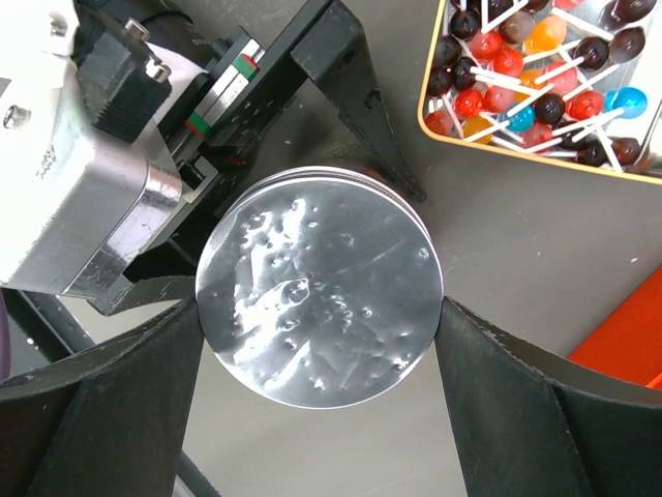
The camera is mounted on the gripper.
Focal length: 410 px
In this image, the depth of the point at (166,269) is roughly 16.6 centimetres.
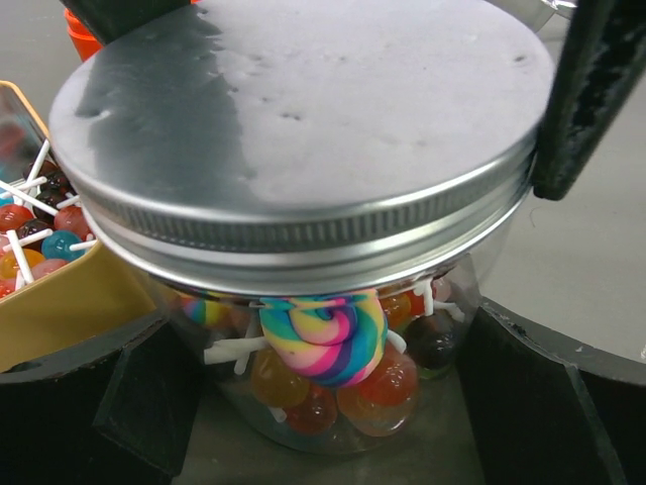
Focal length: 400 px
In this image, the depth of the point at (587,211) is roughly 18.6 centimetres.
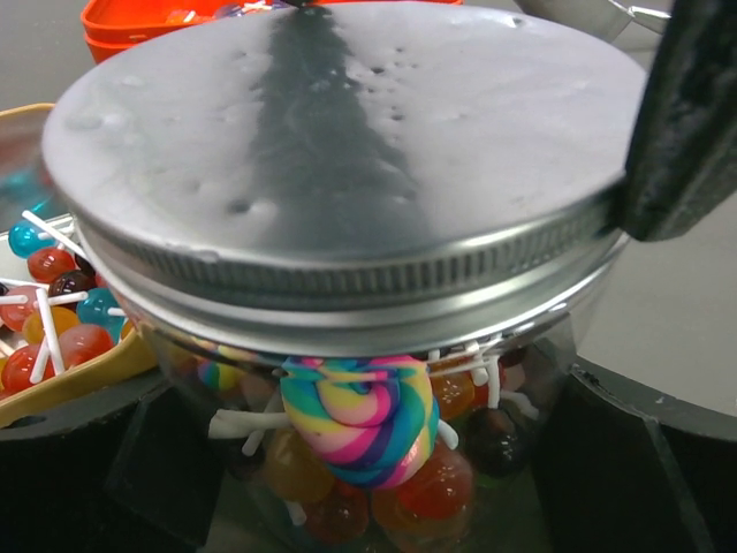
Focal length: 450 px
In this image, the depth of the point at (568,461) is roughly 10.1 centimetres.
